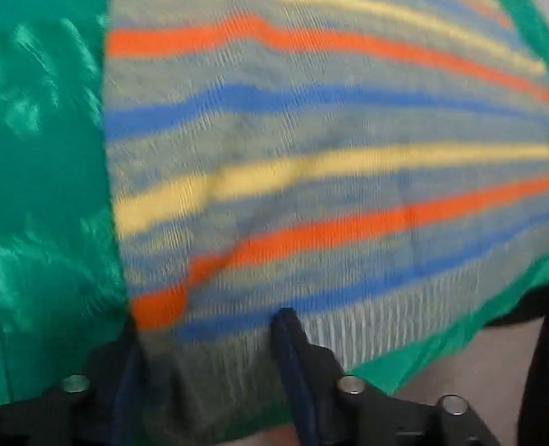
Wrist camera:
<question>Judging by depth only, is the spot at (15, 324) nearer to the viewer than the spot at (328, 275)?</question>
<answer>Yes</answer>
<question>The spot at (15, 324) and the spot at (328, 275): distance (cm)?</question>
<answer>10.4cm</answer>
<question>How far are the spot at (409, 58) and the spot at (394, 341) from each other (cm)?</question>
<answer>13.7cm</answer>
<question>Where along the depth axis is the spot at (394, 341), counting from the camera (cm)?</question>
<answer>13.4cm</answer>
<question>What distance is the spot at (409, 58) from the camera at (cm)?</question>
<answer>16.2cm</answer>
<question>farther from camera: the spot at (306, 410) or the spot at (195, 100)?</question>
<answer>The spot at (195, 100)</answer>
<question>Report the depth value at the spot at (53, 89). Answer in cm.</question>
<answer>8.7cm</answer>
